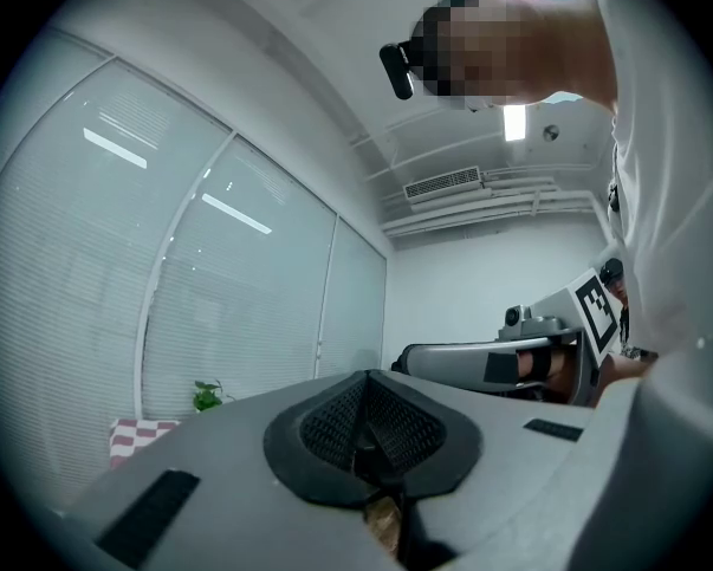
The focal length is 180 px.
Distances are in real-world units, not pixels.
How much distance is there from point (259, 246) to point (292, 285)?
1.101 feet

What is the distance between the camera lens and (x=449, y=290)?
199.2 cm

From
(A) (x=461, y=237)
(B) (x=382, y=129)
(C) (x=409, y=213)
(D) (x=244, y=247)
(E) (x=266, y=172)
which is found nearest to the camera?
(D) (x=244, y=247)

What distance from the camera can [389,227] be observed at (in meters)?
2.351

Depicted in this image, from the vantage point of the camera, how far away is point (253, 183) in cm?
96.5

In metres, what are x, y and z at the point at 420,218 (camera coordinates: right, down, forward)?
(0.799, -0.851, 2.075)

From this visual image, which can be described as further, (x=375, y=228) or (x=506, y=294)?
(x=375, y=228)

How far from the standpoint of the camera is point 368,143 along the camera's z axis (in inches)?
74.17

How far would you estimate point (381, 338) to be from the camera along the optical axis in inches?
83.20

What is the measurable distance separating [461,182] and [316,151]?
4.985 ft

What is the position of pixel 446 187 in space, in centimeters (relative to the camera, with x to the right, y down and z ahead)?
(98.5, -108.8, 168.0)

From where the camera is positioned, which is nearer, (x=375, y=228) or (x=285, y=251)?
(x=285, y=251)

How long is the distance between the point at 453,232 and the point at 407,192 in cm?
88.7

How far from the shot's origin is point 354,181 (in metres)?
1.896

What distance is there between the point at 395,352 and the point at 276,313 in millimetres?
1549

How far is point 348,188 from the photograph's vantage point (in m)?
1.794

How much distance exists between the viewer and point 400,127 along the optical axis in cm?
162.0

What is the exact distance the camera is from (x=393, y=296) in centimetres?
234.9

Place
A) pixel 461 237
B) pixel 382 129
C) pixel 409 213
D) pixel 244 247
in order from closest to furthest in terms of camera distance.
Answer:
pixel 244 247 < pixel 382 129 < pixel 461 237 < pixel 409 213

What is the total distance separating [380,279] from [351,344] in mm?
933

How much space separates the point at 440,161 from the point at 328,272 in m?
2.070

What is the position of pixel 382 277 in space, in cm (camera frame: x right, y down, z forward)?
(33.7, -10.8, 228.5)

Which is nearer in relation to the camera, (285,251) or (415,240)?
(285,251)
